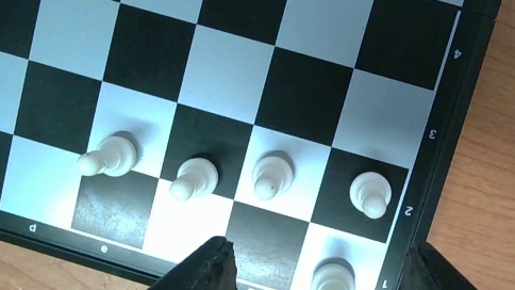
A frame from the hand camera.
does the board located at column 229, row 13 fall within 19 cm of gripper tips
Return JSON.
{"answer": true}

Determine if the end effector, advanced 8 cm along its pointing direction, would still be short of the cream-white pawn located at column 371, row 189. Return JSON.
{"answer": false}

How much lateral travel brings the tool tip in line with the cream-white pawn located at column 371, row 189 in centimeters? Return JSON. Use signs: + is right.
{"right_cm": 1.8}

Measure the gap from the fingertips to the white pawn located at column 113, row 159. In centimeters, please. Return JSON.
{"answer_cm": 10.1}

